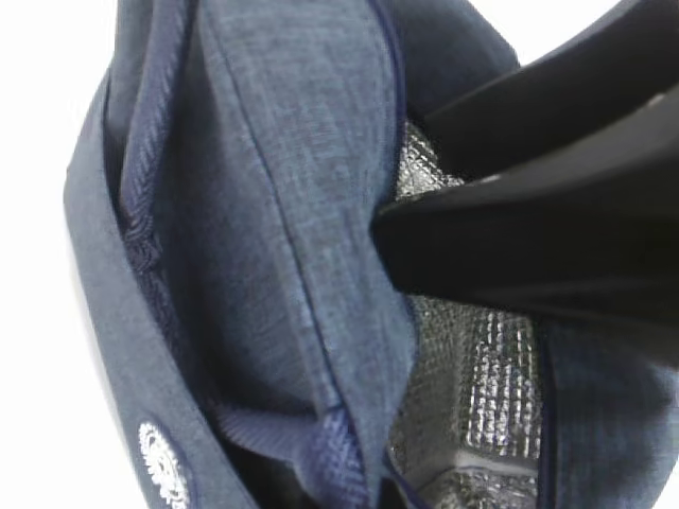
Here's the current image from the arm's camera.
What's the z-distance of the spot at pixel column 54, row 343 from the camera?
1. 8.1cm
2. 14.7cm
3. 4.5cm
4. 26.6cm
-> 4.
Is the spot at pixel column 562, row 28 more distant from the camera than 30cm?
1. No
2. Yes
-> 2.
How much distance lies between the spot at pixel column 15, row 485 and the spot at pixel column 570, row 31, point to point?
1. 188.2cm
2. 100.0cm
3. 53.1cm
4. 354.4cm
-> 3.
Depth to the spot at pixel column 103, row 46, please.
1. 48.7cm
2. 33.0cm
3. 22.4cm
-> 2.
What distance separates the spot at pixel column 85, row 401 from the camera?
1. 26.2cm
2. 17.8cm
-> 1.
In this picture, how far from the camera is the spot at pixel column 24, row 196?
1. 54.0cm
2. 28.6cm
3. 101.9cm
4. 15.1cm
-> 2.
